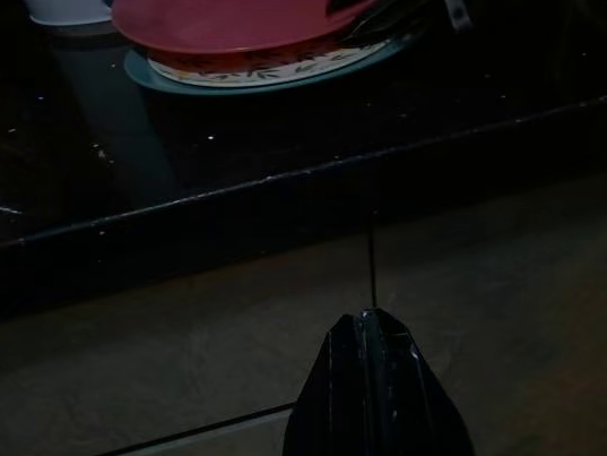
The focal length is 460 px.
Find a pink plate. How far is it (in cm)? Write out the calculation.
Pixel: (174, 25)
Opposite edges: (115, 26), (345, 26)
Span in the image = 345 − 115 = 230 px
Real span ≈ 15.3 cm
Depth = focal length × real span ÷ span in the image = 460 × 15.3 ÷ 230 = 30.6 cm
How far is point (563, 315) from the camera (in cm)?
39.0
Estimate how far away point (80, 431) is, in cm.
34.4
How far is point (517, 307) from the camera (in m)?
0.37
